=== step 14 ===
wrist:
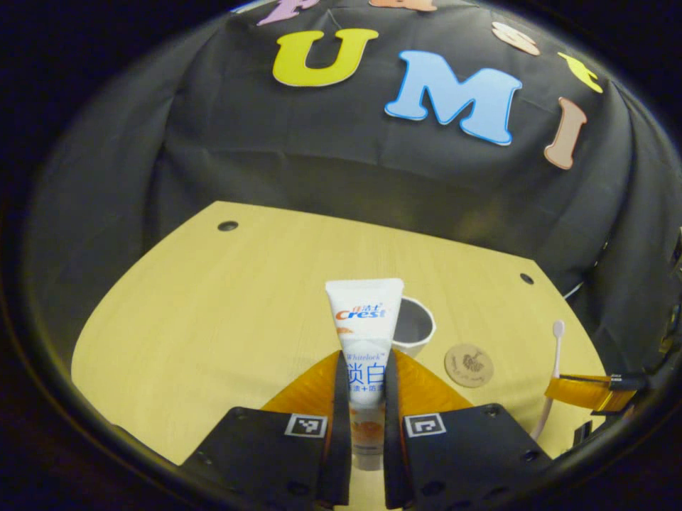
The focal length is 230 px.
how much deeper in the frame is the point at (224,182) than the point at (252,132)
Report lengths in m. 0.123 metres, approximately.
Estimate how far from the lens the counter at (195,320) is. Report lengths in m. The depth is 0.317 metres.
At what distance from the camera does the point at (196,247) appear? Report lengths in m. The point at (196,247) sits about 0.482 metres away.
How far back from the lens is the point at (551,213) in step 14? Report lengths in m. Roughly 0.512 metres.
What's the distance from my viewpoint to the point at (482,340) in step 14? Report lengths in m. Looks like 0.338 metres.
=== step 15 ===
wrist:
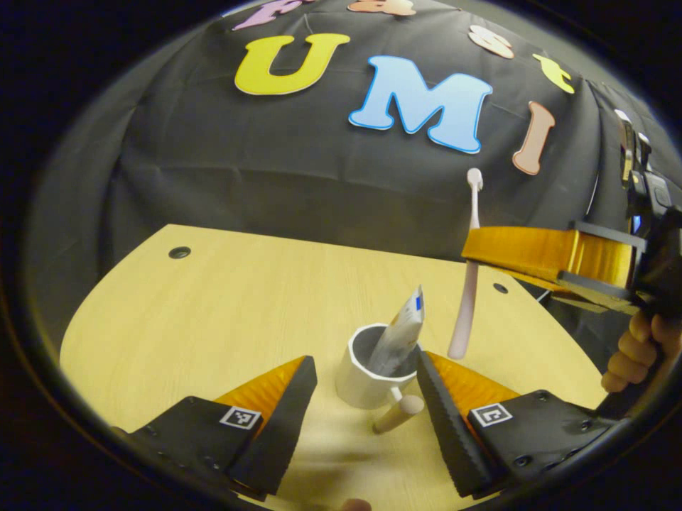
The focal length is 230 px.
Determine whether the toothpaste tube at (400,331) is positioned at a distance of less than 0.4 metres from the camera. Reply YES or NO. YES.
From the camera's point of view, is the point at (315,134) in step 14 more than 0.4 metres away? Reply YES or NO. YES.
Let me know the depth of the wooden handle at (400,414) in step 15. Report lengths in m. 0.164 metres from the camera.
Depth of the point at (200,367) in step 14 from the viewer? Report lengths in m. About 0.247 metres from the camera.
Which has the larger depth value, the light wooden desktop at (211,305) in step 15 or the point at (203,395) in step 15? The light wooden desktop at (211,305) in step 15 is farther.
